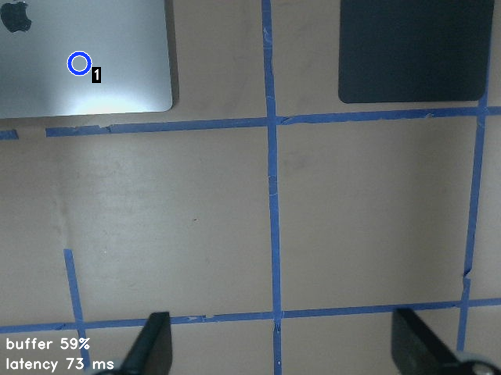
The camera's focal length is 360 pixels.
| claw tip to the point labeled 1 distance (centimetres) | 35.3 |
